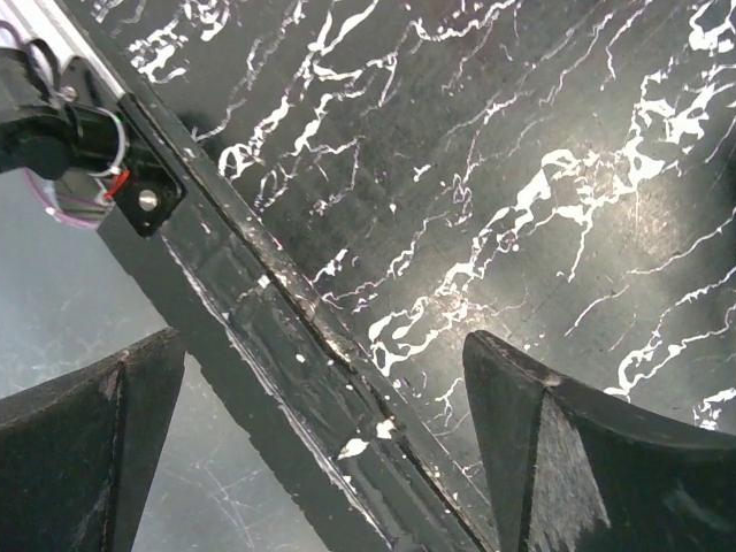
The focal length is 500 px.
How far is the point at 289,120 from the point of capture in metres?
0.42

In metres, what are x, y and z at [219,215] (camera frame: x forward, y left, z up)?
(0.459, 0.139, 0.056)

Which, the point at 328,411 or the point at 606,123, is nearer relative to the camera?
the point at 606,123

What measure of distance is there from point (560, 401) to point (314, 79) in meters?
0.38

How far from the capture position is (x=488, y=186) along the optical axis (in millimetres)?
371

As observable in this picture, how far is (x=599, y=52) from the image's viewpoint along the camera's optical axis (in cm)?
34.0

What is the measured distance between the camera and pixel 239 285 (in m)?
0.46

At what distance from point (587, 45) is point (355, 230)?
0.685ft

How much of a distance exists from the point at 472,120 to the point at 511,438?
30.5 centimetres

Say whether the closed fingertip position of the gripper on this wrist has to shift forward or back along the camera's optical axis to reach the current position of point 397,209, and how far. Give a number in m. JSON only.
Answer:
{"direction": "forward", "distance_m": 0.248}

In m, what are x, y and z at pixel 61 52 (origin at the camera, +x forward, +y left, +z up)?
(0.507, 0.322, 0.235)

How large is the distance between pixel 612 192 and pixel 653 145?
1.49 inches

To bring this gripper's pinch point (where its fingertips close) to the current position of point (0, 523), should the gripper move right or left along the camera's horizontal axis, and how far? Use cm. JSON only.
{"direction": "left", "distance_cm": 3.8}

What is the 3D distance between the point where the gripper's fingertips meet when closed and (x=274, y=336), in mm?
308

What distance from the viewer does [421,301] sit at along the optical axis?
1.297 feet

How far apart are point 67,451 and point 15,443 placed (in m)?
0.01

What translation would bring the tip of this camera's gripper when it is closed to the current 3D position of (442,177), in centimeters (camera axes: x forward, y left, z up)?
(23.4, -7.0, 9.4)

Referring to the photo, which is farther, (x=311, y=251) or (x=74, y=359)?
(x=74, y=359)

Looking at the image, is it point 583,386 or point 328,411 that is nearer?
point 583,386

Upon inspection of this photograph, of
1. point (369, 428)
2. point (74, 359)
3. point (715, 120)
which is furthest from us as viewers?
point (74, 359)

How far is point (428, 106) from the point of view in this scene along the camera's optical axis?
0.38 meters

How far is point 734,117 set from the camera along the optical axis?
318 mm

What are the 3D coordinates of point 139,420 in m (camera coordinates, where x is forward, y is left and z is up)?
(0.114, 0.054, -0.034)

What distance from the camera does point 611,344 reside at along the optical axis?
352 mm

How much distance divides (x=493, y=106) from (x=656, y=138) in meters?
0.11

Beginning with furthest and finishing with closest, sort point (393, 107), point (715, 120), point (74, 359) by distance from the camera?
1. point (74, 359)
2. point (393, 107)
3. point (715, 120)

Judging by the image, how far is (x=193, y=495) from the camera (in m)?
0.49
